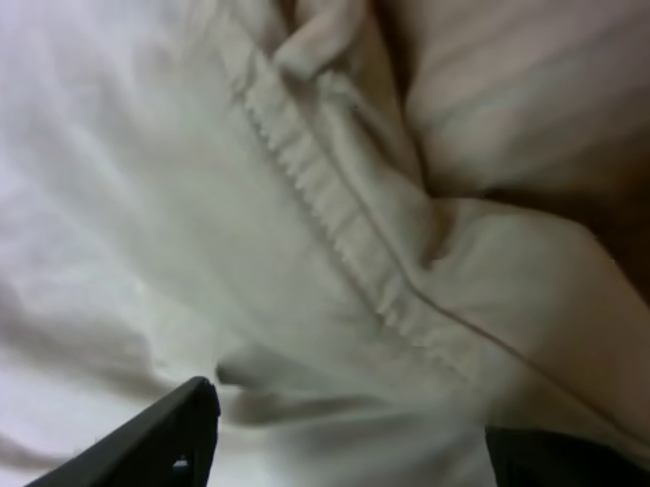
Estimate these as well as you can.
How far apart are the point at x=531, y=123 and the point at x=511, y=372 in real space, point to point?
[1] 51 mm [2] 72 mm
1
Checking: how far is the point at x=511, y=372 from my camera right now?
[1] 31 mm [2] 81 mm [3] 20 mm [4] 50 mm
2
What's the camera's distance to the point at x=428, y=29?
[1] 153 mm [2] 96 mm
2
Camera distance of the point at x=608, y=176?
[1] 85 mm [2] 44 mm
1
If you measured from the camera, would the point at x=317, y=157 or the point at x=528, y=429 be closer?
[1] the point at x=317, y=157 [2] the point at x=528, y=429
2
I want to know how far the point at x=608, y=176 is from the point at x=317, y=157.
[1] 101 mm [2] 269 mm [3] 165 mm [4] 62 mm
4
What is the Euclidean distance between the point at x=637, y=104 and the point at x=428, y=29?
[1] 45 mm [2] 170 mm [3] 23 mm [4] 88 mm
1
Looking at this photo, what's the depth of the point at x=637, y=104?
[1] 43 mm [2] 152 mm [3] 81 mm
3
